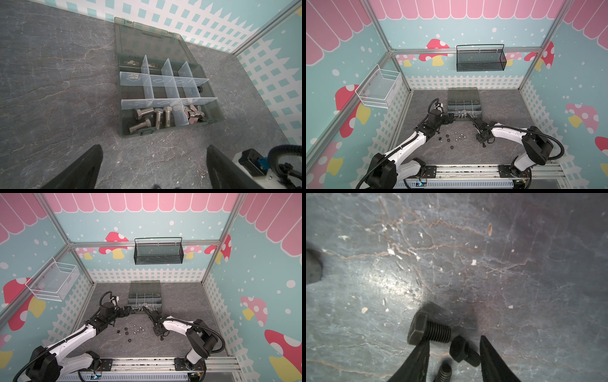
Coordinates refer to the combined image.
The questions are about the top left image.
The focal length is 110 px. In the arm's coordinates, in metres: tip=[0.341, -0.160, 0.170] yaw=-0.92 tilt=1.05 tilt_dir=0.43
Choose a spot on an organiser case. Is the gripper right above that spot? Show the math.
Organiser case: at (147, 42)
Spot straight below the gripper: (124, 156)
Error right in the picture ≈ 0.040 m
Error up in the picture ≈ 0.360 m
Picture right, in the arm's axes = (cos(yaw), sin(yaw)) = (cos(-0.92), sin(-0.92)) = (0.606, -0.796)
Picture up, in the arm's axes = (-sin(yaw), cos(yaw)) = (0.796, 0.606)
Move = error right · picture right + error up · picture up = 0.040 · (0.606, -0.796) + 0.360 · (0.796, 0.606) = (0.311, 0.186) m
Target = tip + move = (0.341, -0.160) + (0.311, 0.186) = (0.652, 0.026) m
Length of the move = √(0.311² + 0.186²) = 0.362 m
Lined up (within 0.02 m)? 0.362 ≥ 0.02, so no
